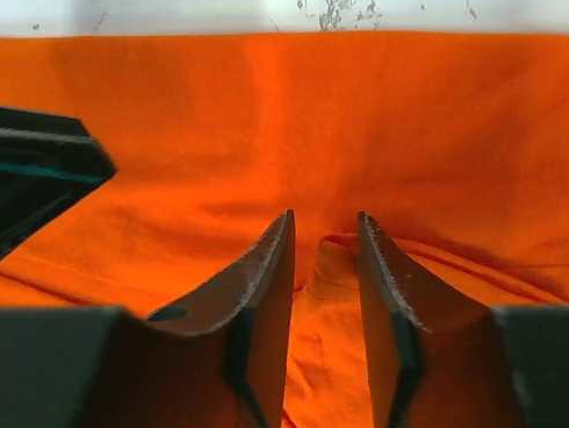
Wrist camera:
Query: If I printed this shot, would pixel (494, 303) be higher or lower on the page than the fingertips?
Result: Lower
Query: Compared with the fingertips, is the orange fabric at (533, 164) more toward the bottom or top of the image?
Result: Top
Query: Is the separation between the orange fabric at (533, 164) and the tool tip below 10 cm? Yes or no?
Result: Yes
